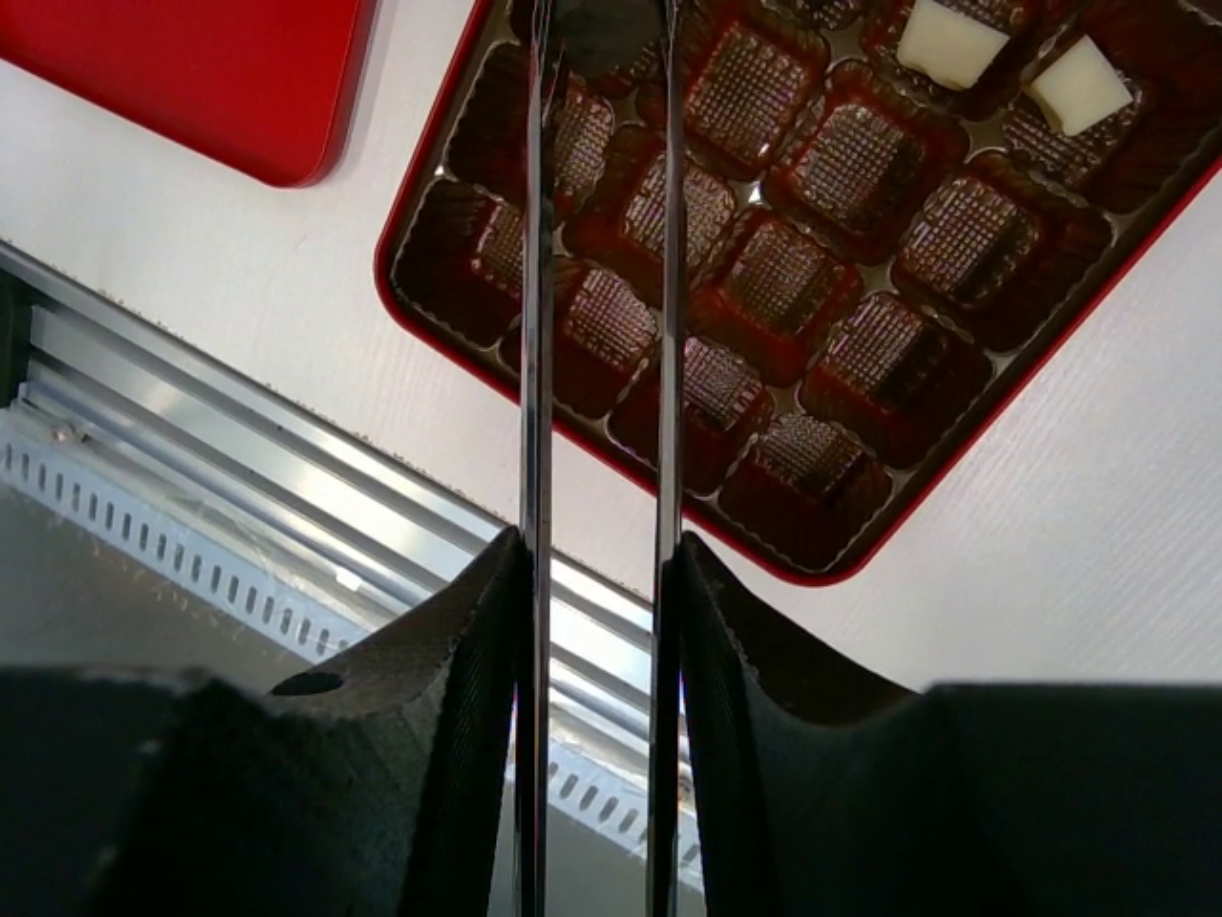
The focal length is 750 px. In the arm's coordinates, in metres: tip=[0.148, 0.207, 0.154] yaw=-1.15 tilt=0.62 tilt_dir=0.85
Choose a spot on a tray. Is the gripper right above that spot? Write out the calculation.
Tray: pixel (902, 239)
Spot straight below the gripper: (707, 404)
Offset right in the picture ~ 0.058 m
Offset up in the picture ~ 0.057 m
Picture right, in the arm's axes = (cos(yaw), sin(yaw)) = (cos(-1.15), sin(-1.15)) = (0.408, -0.913)
Picture up, in the arm's axes = (-sin(yaw), cos(yaw)) = (0.913, 0.408)
Move = offset right * picture right + offset up * picture up = 0.058 * (0.408, -0.913) + 0.057 * (0.913, 0.408) = (0.076, -0.030) m
Target = tip + move = (0.148, 0.207) + (0.076, -0.030) = (0.224, 0.177) m
Distance to move = sqrt(0.076**2 + (-0.030)**2) = 0.082 m
Lined up (within 0.02 m)? 0.082 >= 0.02, so no
